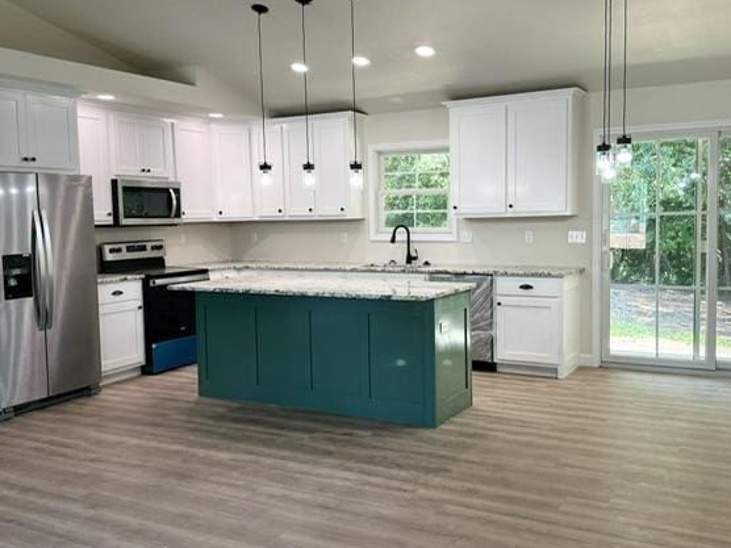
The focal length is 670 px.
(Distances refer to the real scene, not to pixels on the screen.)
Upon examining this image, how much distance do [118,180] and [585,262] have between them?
4.17m

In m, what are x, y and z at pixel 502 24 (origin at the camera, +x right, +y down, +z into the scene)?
(0.98, -1.78, 4.74)

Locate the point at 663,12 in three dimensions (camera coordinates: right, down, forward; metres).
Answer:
(1.95, -1.71, 4.31)

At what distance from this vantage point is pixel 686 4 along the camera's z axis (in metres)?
4.18

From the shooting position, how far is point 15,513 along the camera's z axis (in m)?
3.18

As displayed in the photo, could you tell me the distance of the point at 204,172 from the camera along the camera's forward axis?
22.5ft

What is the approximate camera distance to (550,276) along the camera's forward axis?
539 cm

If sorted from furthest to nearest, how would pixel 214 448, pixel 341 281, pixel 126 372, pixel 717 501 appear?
pixel 126 372 → pixel 341 281 → pixel 214 448 → pixel 717 501

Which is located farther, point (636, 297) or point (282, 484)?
point (636, 297)

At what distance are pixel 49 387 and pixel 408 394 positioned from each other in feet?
8.66

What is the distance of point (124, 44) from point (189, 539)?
14.7ft

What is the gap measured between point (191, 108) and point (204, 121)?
0.64 metres

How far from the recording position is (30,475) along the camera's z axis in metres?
3.65

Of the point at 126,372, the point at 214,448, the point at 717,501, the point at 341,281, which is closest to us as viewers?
the point at 717,501

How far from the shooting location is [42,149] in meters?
4.87

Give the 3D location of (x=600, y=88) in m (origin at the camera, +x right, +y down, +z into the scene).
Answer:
(1.99, -1.57, 5.60)

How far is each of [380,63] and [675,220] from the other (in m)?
2.79

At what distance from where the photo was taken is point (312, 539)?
2839mm

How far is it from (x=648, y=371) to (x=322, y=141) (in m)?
3.71

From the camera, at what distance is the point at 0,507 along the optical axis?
3240mm

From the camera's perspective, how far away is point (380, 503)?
3165 mm

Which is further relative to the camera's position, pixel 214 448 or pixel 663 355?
pixel 663 355
